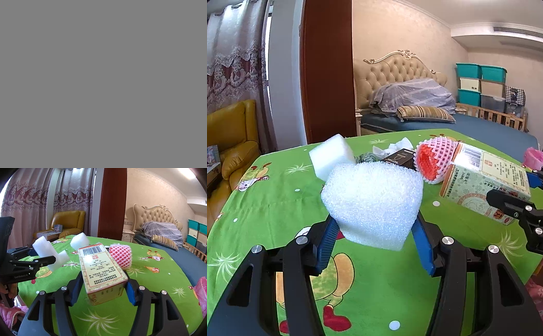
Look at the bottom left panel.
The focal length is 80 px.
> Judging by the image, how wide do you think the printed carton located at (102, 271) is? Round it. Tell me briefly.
Measured across, the printed carton located at (102, 271) comes to 2in.
